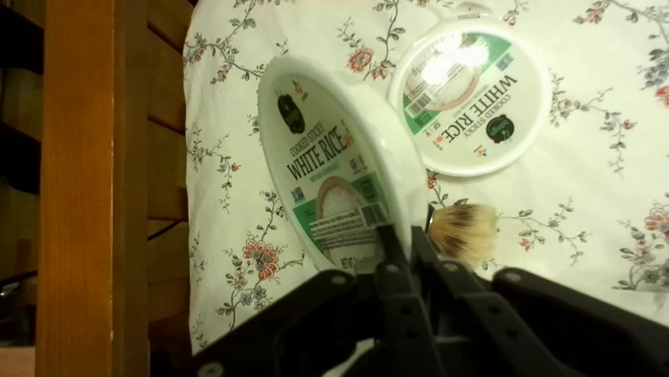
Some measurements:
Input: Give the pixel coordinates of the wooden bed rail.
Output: (78, 189)
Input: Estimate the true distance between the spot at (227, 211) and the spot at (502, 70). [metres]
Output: Best guess: 0.284 m.
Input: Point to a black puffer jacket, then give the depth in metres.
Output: The camera can't see the black puffer jacket from here.
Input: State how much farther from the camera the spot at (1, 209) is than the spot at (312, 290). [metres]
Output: The spot at (1, 209) is 1.169 m farther back.
